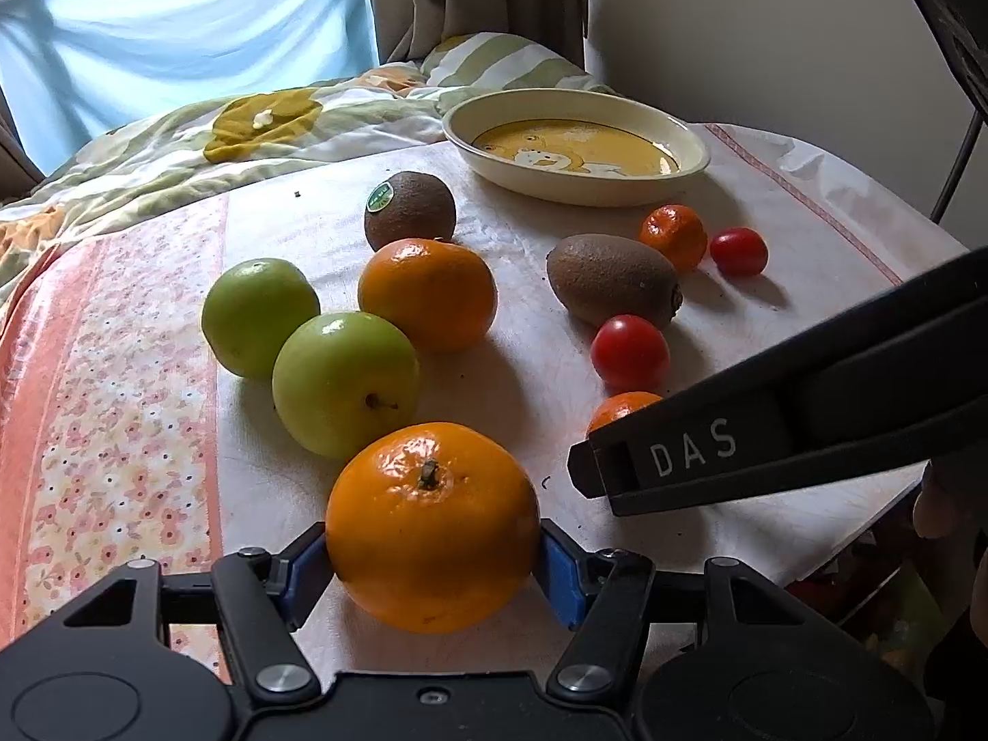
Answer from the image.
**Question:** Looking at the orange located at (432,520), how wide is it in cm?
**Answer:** 5.4 cm

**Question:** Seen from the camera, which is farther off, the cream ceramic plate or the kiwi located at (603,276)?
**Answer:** the cream ceramic plate

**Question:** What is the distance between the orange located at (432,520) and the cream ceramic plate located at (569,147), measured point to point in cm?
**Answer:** 34.6 cm

